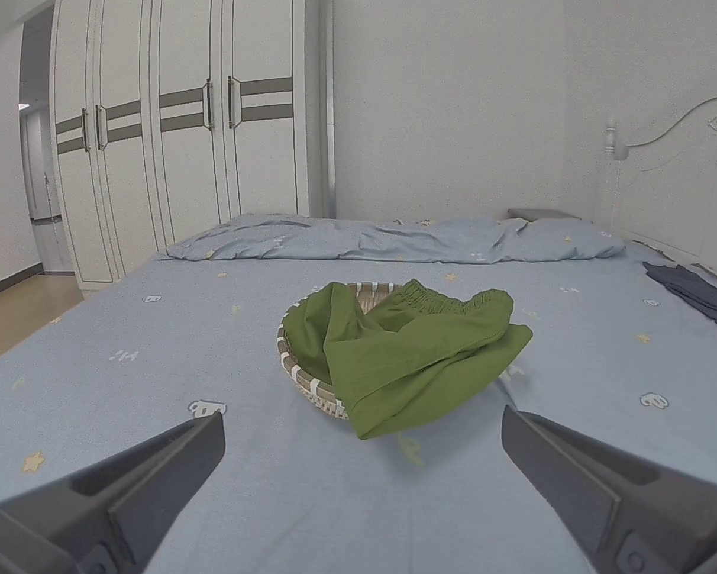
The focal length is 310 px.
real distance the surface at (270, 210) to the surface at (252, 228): 1.2 ft
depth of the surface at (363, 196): 6.2 ft
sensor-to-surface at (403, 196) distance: 6.1 ft
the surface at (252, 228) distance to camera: 3.6 ft
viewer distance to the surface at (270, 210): 4.6 ft
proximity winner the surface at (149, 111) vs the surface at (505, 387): The surface at (505, 387)
